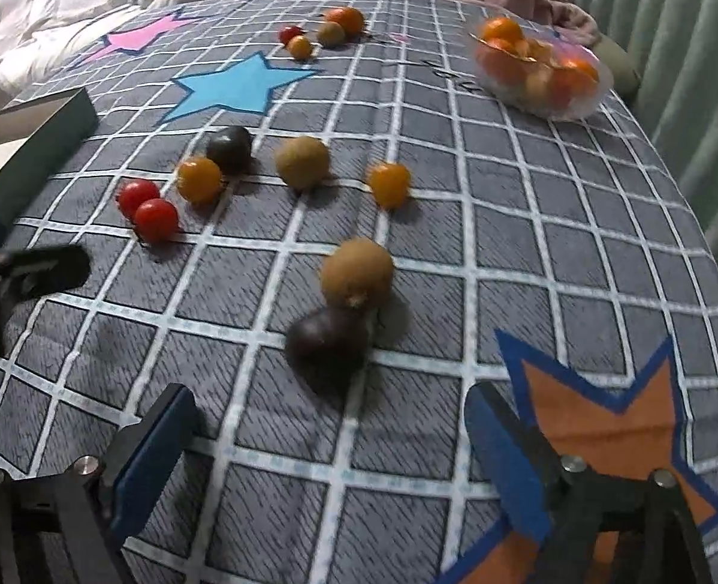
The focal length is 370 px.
How far away does point [318, 160] sit from the point where this was shot? [centimeters] 16.1
I need the depth offset of point [322, 121] relative to the kiwi near [357, 272], please. [centimeters] 8.6
I'd like to know which is nearer the camera: point [310, 421] or point [560, 109]. point [310, 421]
How far does the kiwi near [357, 272] sit from point [560, 109]? [centimeters] 21.6
Find the distance between point [527, 334] and the camera. [centimeters] 13.5
